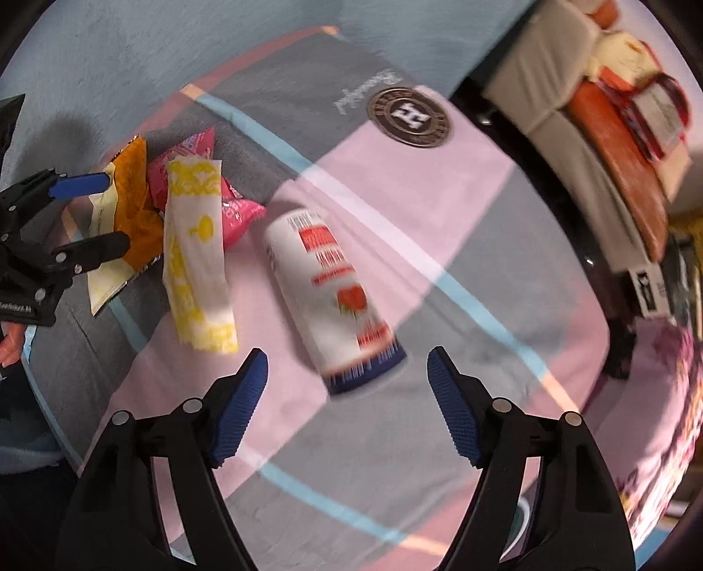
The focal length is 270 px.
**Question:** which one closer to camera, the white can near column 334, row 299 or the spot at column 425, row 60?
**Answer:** white can near column 334, row 299

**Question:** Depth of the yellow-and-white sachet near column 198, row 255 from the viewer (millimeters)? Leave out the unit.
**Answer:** 149

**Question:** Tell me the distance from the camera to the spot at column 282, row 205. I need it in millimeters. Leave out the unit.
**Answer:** 194

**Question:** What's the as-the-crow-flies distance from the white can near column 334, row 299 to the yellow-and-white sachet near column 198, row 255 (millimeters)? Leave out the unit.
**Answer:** 90

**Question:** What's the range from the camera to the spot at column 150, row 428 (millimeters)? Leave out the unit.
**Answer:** 59

